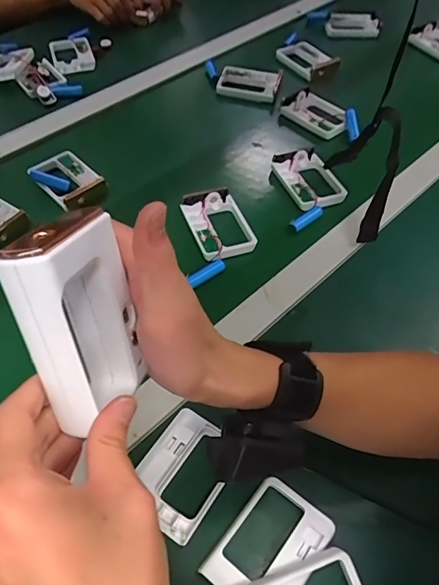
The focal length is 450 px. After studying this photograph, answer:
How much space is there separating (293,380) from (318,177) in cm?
44.1

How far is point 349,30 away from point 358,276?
653 millimetres

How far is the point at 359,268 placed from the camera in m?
0.55

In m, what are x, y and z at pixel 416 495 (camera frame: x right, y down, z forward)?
(0.148, 0.154, 0.337)

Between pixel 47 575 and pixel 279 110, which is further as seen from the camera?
pixel 279 110

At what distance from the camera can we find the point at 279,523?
0.34 metres

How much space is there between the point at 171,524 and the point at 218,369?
178 mm

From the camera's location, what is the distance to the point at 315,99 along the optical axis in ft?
2.50

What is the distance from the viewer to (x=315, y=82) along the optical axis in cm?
83.8

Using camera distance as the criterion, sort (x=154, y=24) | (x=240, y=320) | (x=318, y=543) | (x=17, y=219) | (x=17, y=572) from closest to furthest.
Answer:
1. (x=17, y=572)
2. (x=318, y=543)
3. (x=240, y=320)
4. (x=17, y=219)
5. (x=154, y=24)

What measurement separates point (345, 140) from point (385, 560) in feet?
1.87

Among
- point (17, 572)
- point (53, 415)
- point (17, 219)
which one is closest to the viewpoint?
point (17, 572)

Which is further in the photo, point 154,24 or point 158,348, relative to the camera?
point 154,24

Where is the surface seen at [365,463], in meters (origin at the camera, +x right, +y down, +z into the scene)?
(0.113, 0.134, 0.346)

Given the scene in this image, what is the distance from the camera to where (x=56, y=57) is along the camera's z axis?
82.1 cm

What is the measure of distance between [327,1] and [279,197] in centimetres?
61.4

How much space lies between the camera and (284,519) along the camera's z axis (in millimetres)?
345

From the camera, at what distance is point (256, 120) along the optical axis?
2.470 feet

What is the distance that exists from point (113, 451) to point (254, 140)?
2.010ft

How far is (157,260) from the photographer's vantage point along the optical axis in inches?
7.84

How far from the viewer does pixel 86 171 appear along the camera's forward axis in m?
0.62

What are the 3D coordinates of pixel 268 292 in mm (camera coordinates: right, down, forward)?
(54, 1, 504)
